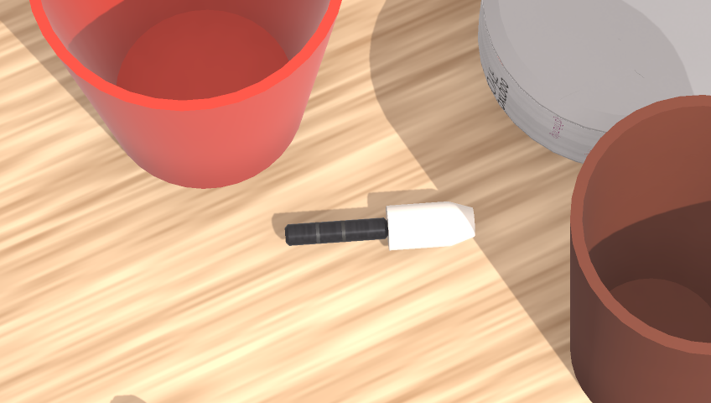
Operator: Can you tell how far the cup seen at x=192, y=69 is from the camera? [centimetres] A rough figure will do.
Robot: 67
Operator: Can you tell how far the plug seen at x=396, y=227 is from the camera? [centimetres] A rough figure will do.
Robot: 65
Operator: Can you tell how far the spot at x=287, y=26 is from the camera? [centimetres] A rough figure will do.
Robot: 66
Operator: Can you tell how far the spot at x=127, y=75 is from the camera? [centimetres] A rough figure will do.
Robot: 67
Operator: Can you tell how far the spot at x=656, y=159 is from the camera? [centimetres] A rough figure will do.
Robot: 58
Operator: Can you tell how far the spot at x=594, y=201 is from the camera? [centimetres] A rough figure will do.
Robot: 57
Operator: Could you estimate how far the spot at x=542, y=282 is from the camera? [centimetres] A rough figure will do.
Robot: 66
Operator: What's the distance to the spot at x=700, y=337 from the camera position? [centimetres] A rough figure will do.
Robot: 65
